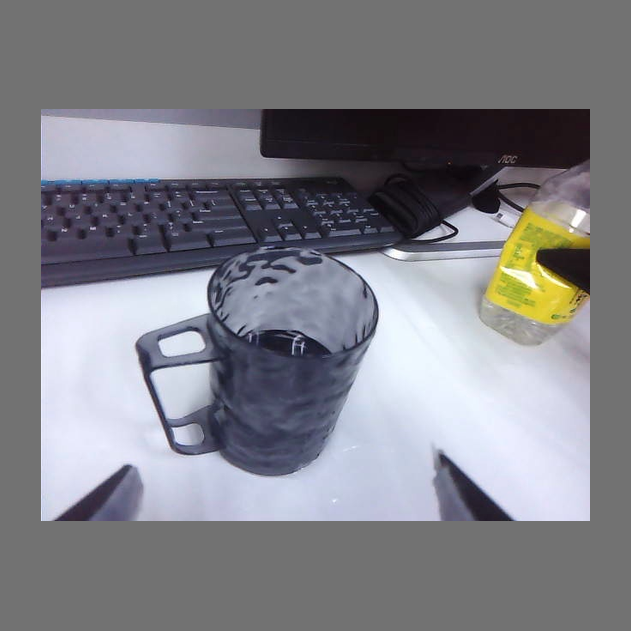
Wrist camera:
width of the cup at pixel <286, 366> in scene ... 8 cm
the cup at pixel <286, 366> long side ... 12 cm
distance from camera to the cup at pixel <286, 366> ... 15 cm
